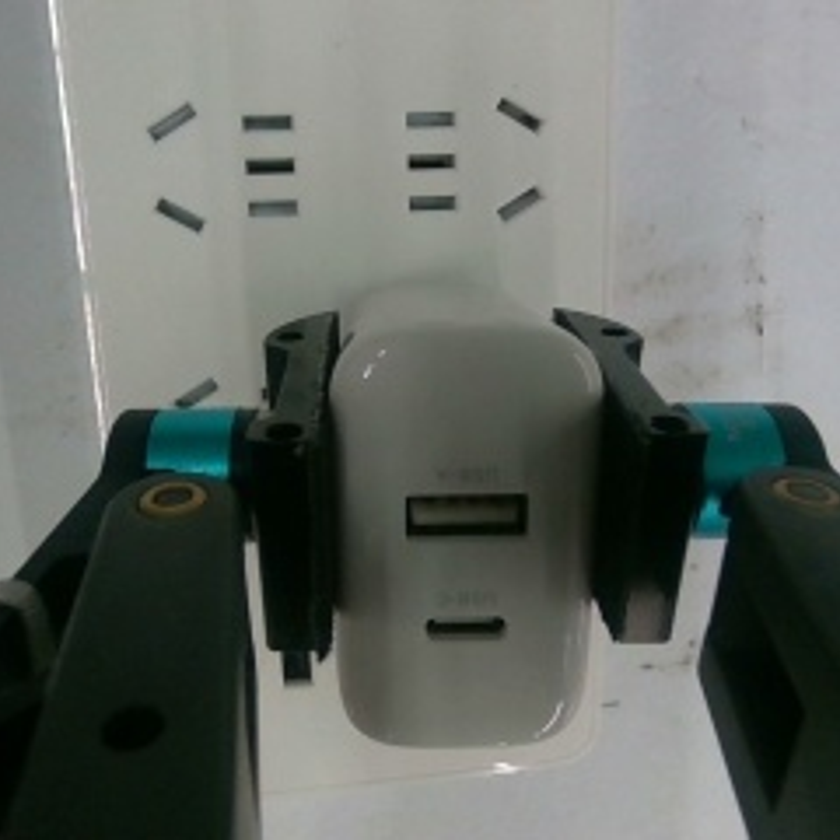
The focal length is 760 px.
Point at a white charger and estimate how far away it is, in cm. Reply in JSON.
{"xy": [463, 393], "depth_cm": 7.4}
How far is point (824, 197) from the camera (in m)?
0.158
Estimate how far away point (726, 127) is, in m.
0.153
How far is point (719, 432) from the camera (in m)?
0.076
